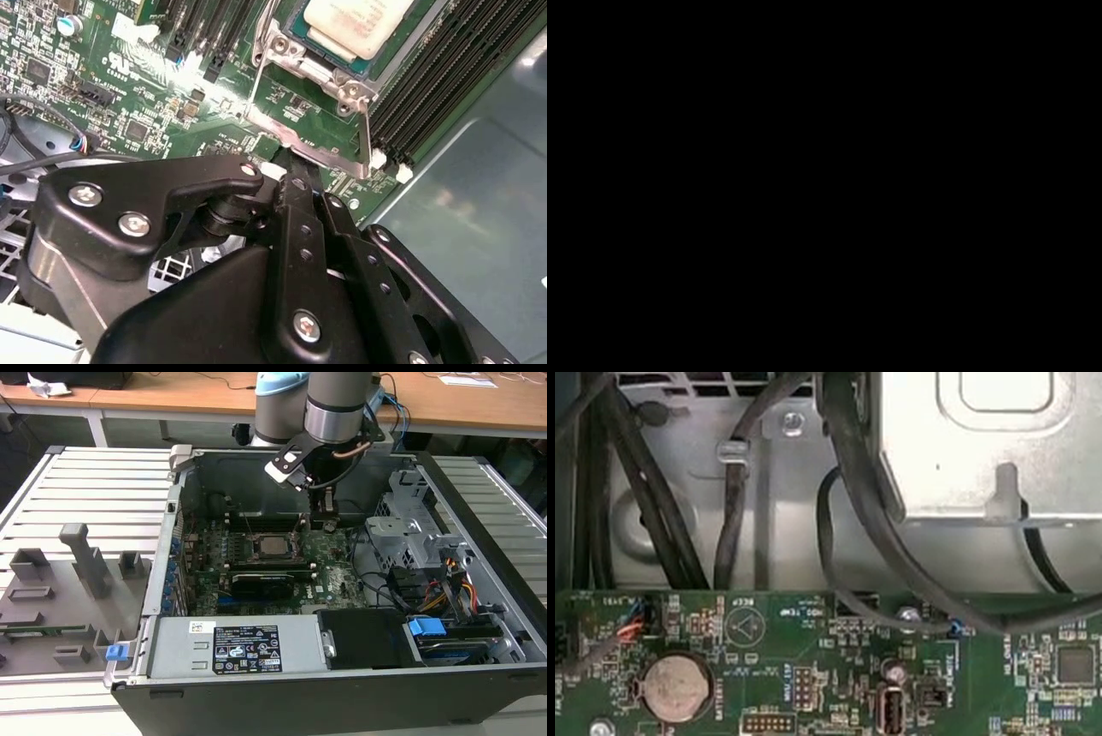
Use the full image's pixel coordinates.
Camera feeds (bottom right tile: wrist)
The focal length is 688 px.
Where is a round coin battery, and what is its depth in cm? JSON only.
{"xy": [676, 688], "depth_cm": 20.6}
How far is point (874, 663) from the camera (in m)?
0.21
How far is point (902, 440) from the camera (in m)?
0.13
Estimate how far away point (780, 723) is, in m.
0.21
